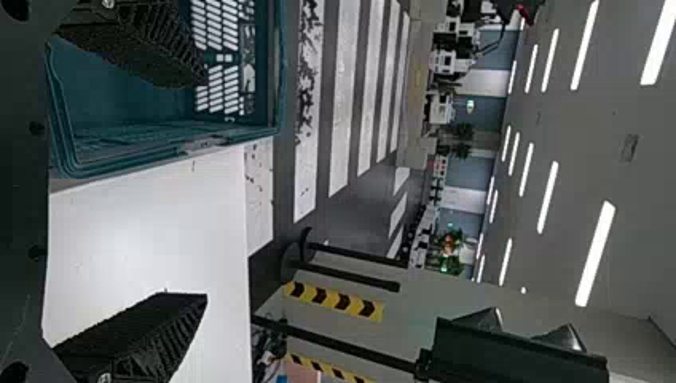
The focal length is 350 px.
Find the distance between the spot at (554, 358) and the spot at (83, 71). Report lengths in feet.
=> 6.2 ft.
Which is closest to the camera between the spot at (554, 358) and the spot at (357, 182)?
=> The spot at (554, 358).
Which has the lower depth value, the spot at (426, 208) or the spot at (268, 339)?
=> The spot at (268, 339).
